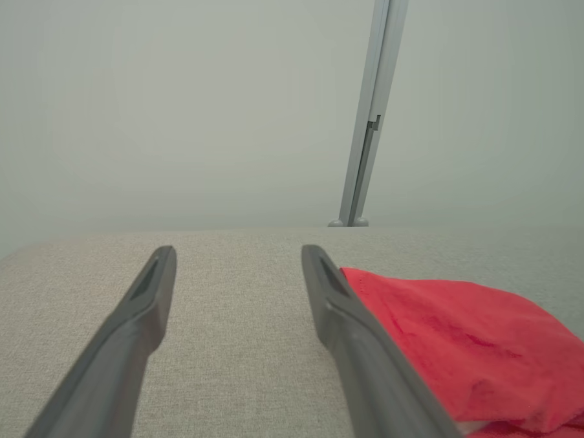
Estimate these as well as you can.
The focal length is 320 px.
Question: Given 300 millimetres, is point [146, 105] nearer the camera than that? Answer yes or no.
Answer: no

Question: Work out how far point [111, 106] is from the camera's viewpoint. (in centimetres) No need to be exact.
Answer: 63 centimetres

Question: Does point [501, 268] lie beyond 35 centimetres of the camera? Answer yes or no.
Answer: yes

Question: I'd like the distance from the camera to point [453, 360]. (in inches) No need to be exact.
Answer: 9 inches

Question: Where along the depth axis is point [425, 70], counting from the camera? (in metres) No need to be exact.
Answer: 0.76 metres

